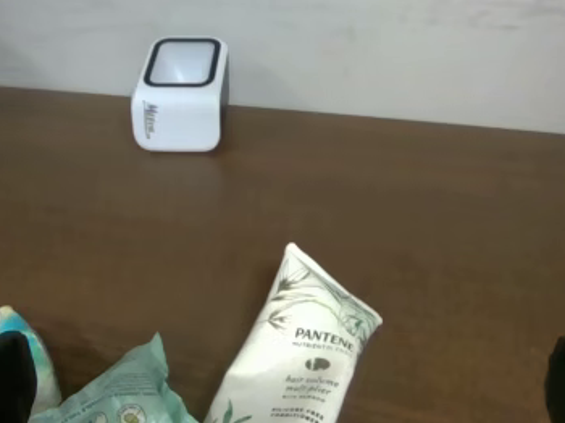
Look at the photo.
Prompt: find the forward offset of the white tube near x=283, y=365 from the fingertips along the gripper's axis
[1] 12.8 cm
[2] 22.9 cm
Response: 1

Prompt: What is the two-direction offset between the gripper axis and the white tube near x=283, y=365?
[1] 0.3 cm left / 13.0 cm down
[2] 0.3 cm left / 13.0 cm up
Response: 1

